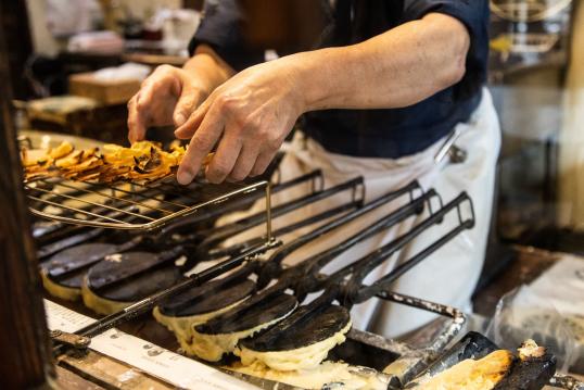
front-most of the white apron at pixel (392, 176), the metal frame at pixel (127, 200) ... the metal frame
